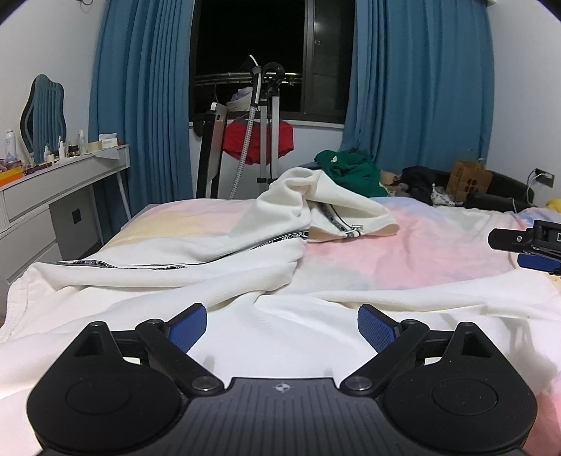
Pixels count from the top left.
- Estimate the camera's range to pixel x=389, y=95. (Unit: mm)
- 1450 millimetres.
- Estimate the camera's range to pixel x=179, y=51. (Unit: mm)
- 1350 millimetres.
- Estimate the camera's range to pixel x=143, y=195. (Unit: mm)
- 1715 millimetres.
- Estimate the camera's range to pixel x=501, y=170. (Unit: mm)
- 1533 millimetres.
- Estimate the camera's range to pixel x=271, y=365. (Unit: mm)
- 245 millimetres.
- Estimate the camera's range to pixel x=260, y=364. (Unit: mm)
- 246 millimetres.
